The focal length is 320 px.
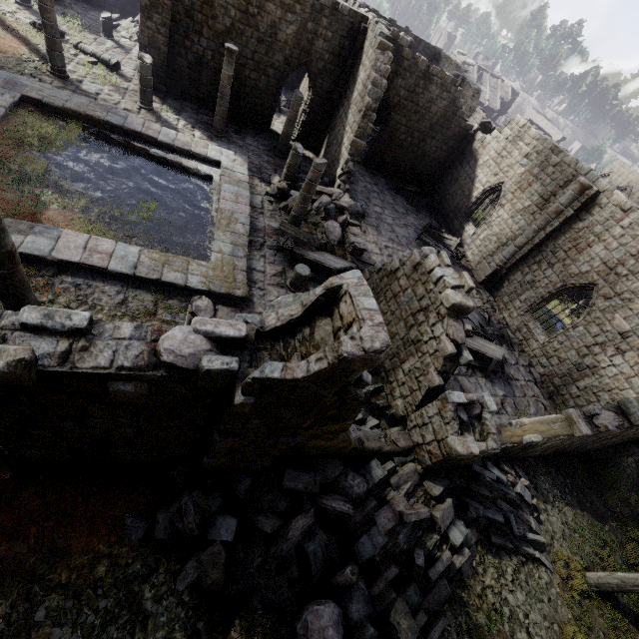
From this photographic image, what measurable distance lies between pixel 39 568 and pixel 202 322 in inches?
202

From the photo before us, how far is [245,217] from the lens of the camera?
42.9ft

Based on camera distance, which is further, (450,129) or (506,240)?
(450,129)

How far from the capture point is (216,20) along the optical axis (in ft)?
51.4

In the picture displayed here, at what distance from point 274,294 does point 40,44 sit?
56.3 feet

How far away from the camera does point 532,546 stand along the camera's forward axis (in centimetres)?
936

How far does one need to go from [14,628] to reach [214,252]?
9.57 m

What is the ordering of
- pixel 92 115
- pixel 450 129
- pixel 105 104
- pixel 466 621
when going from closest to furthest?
1. pixel 466 621
2. pixel 92 115
3. pixel 105 104
4. pixel 450 129

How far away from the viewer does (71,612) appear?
16.4ft

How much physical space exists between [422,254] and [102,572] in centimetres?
1044

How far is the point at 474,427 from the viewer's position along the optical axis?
816cm

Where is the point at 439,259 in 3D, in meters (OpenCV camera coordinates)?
(3.71, -1.86, 9.85)

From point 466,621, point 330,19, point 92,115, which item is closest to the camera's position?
point 466,621

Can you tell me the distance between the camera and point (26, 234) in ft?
28.5

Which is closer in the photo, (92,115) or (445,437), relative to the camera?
(445,437)

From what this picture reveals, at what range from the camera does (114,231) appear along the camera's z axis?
34.7 feet

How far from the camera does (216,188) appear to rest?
14562 millimetres

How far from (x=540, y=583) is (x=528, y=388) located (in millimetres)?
7796

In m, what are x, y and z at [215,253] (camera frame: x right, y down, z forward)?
(-3.67, -2.33, 11.23)

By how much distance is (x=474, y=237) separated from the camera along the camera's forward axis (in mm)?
20312

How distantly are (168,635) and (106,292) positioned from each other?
7806 mm

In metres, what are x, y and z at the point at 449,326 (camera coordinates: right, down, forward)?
(3.53, 0.20, 8.66)
